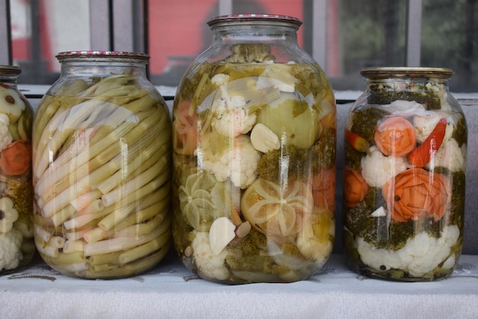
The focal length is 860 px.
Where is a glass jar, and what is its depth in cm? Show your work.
Position in the image: (255, 154)
Opposite edges: (253, 281), (255, 14)
Apparent size = √((255 − 253)² + (281 − 14)²) = 267 px
Actual size ≈ 24.4 cm
Distance = focal length × actual size / apparent size = 860 × 24.4 / 267 = 78.6 cm
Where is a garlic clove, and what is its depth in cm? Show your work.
Position in the image: (221, 234)
Opposite edges: (214, 254), (227, 217)
Apparent size = √((227 − 214)² + (254 − 217)²) = 39 px
Actual size ≈ 3.6 cm
Distance = focal length × actual size / apparent size = 860 × 3.6 / 39 = 79.4 cm
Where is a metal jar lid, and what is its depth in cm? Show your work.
Position in the image: (254, 19)
Opposite edges: (209, 20), (301, 21)
Apparent size = √((301 − 209)² + (21 − 20)²) = 92 px
Actual size ≈ 8.5 cm
Distance = focal length × actual size / apparent size = 860 × 8.5 / 92 = 79.5 cm
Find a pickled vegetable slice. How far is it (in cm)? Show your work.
Position in the image: (276, 206)
Opposite edges: (240, 206), (313, 205)
Apparent size = √((313 − 240)² + (206 − 205)²) = 73 px
Actual size ≈ 6.6 cm
Distance = focal length × actual size / apparent size = 860 × 6.6 / 73 = 77.8 cm
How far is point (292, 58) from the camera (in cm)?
81.1
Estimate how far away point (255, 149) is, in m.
0.780
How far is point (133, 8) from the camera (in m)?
1.055
